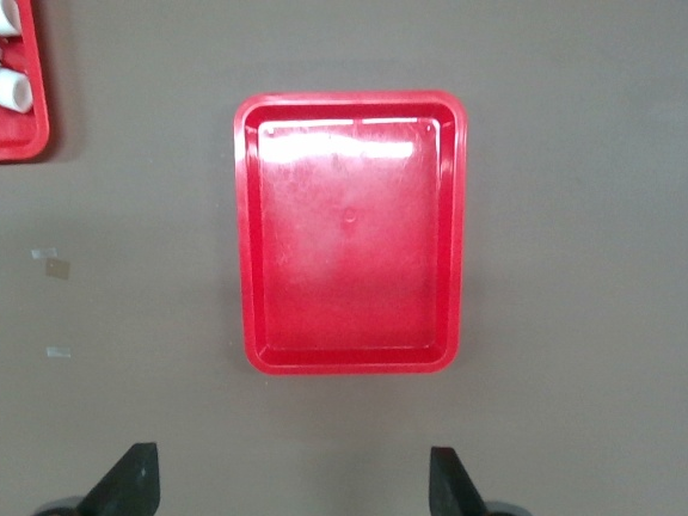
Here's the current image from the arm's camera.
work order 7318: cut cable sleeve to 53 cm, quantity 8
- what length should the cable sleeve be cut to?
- the cable sleeve should be cut to 53 cm.
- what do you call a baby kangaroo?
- a joey
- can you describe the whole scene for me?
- an empty red tray sits near the middle of a plain grey surface, with part of another red tray holding white objects at the top left. a few small bits of what looks like tape are on the left side. two dark gripper fingers poke in from the bottom edge.
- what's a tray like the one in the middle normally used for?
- it's normally used for holding or carrying small items together.
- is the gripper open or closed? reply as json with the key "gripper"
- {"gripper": "open"}
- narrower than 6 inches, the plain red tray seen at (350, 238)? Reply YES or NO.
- NO
